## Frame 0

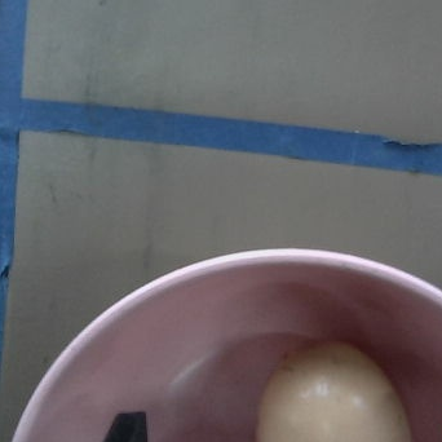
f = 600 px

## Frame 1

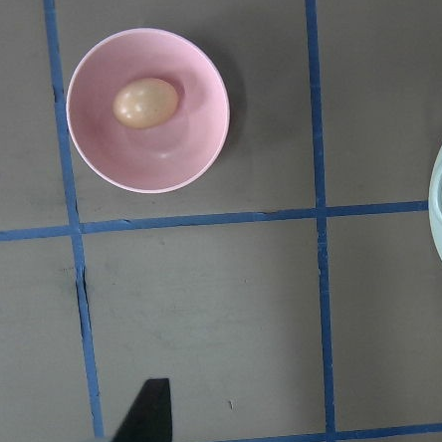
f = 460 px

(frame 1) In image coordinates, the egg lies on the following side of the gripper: left.
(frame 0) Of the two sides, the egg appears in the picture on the right.
